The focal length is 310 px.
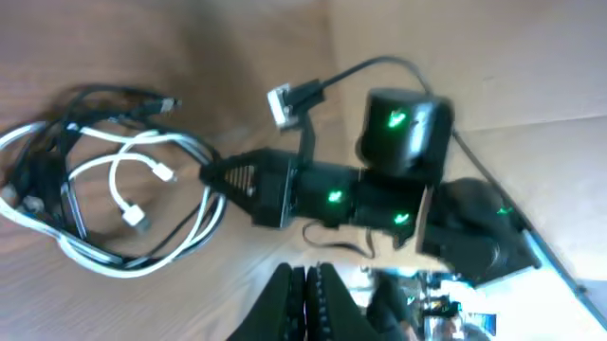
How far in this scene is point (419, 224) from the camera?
0.242m

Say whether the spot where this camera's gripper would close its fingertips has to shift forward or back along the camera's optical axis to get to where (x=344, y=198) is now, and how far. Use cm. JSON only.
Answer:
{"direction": "forward", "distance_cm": 16.6}

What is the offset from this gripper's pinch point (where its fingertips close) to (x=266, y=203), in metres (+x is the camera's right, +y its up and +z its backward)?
(-0.032, 0.007, -0.159)

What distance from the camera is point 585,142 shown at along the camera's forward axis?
708mm

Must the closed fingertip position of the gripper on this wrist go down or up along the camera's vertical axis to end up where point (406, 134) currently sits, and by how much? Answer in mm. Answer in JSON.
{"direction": "up", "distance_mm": 61}

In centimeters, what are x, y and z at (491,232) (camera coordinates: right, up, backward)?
(13.6, -4.5, -22.3)

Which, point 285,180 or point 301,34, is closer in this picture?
point 285,180

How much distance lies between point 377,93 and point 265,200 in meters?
0.124

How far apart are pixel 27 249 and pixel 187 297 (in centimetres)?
17.3

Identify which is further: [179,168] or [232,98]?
[232,98]

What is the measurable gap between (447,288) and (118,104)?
8.847ft

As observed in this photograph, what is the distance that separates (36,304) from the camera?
22.7 cm

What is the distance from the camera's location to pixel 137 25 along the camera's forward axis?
0.311 m

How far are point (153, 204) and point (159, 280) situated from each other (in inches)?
3.22

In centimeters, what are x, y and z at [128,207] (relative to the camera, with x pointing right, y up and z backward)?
(-17.1, -3.6, -29.6)

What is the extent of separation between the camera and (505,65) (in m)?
0.726

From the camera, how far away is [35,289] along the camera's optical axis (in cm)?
22.7

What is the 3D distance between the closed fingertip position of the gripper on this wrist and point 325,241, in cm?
66.6

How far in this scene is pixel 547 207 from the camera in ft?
2.536

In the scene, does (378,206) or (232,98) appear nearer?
(378,206)

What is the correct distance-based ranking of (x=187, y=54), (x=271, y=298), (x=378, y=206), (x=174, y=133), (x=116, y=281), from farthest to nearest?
(x=187, y=54) → (x=174, y=133) → (x=116, y=281) → (x=378, y=206) → (x=271, y=298)

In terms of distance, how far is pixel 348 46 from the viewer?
0.853 meters

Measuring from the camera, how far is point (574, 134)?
2.337 feet

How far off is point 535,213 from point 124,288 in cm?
91.2

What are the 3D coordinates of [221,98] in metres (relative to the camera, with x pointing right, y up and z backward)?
(-0.117, 0.100, -0.425)

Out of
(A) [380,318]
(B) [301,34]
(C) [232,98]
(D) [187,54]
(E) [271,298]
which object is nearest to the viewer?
(E) [271,298]

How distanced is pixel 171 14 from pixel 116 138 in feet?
0.544
